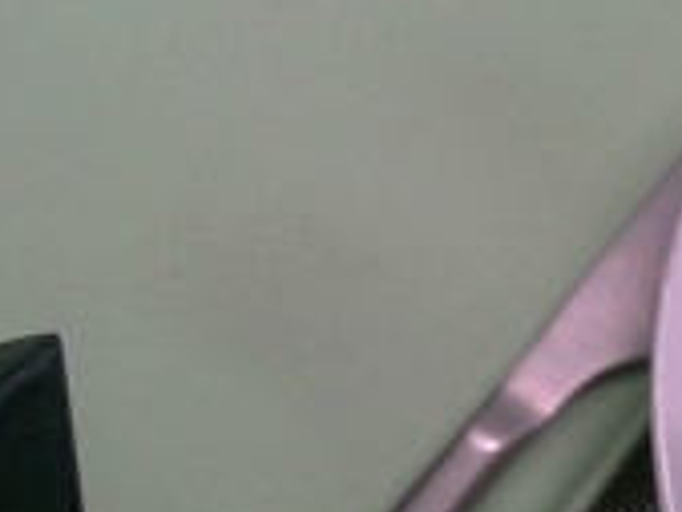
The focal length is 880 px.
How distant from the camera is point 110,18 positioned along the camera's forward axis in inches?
8.96

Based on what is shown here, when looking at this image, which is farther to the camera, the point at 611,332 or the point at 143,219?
the point at 143,219

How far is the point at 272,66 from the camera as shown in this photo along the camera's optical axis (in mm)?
213

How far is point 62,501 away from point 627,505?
0.106 metres

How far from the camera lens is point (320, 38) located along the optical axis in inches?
8.41

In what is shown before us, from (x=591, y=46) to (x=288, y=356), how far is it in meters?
0.098

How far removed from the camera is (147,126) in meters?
0.211

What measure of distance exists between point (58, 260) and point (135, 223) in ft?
0.060

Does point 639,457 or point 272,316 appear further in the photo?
point 272,316

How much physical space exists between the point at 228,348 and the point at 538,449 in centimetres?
6.6

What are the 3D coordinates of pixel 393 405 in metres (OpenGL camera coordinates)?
(0.011, -0.029, -0.171)

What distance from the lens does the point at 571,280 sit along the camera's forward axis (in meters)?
0.176

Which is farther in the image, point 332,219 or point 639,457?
point 332,219

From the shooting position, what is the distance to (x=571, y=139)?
19.0 centimetres

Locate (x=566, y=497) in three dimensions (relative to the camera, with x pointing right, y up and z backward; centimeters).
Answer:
(4.1, -4.3, -15.2)

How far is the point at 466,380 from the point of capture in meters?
0.171

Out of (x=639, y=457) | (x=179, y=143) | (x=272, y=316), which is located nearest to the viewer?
(x=639, y=457)

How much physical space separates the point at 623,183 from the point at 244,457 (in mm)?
97

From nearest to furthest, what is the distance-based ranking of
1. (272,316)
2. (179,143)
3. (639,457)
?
1. (639,457)
2. (272,316)
3. (179,143)

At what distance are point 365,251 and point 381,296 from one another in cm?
1.1

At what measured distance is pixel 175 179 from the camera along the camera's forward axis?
0.667ft

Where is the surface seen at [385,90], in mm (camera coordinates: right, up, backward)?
(11, 38, -204)

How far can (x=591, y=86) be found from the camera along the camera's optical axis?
0.639ft
